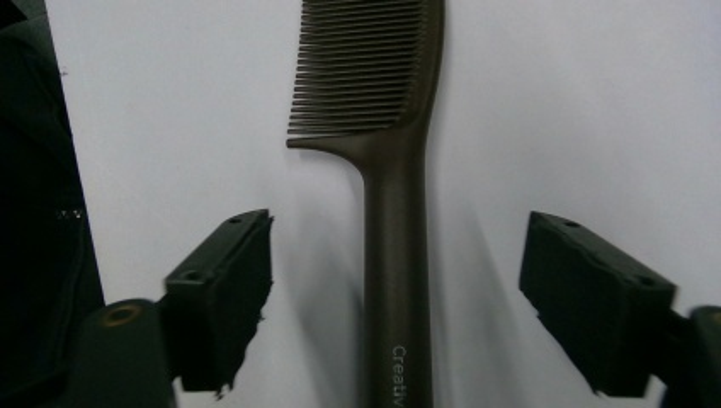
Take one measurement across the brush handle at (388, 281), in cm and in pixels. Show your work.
Real span ≈ 1.8 cm
Edge pixels: (364, 281), (427, 281)
Span in pixels = 427 - 364 = 63 px
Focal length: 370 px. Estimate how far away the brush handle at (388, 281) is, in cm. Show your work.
Depth = focal length · real span / span in pixels = 370 · 1.8 / 63 = 10.6 cm
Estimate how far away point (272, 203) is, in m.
0.12
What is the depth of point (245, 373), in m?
0.12
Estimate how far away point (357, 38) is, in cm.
12.8
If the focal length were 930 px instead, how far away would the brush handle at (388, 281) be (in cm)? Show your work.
Depth = focal length · real span / span in pixels = 930 · 1.8 / 63 = 26.6 cm
